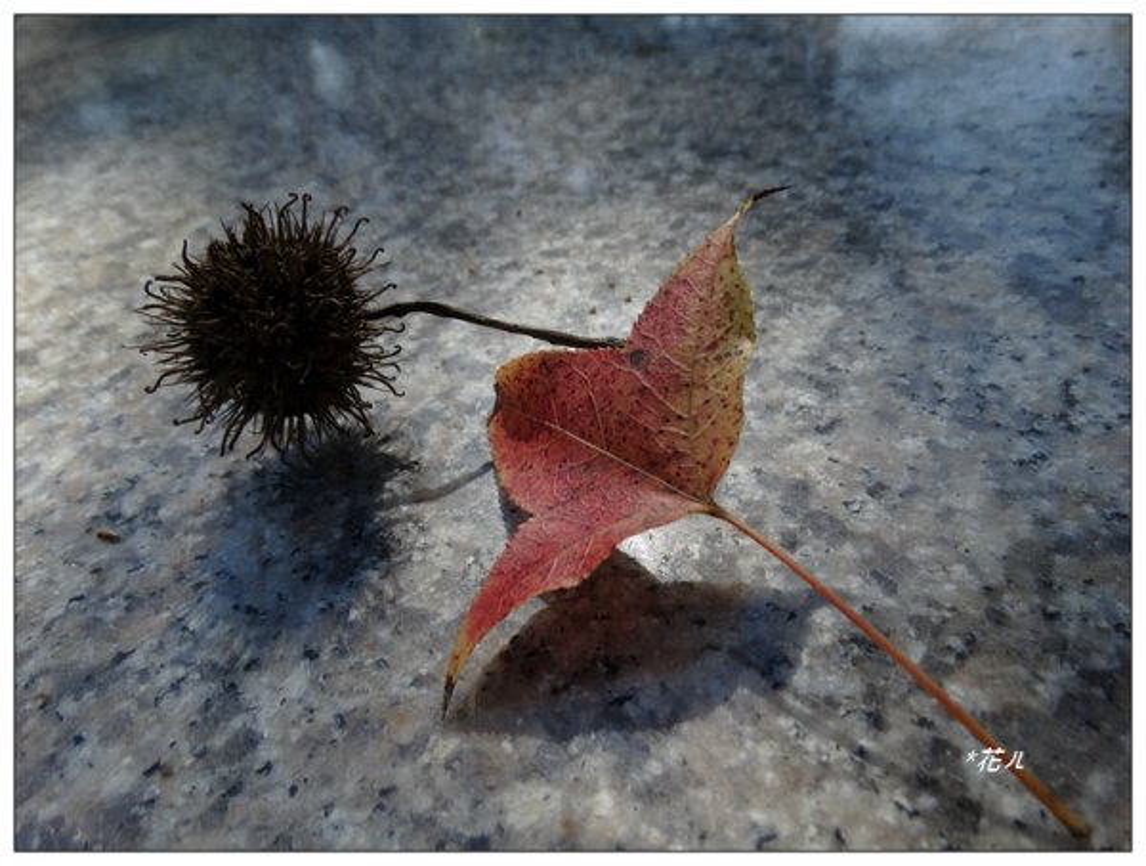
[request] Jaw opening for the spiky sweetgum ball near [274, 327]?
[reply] 3.4 cm
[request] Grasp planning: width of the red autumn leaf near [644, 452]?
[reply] 7.2 cm
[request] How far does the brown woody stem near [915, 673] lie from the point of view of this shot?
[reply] 14.3 cm
